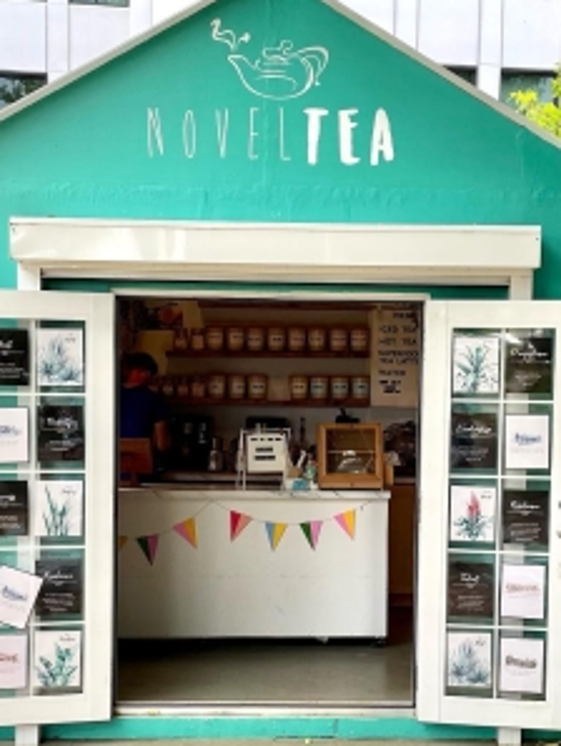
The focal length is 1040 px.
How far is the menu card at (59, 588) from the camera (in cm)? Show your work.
Edge pixels: (59, 556), (59, 619)
Physical size ≈ 30.5 cm
Apparent size = 619 − 556 = 63 px
Depth = focal length × physical size / apparent size = 1040 × 30.5 / 63 = 503.5 cm
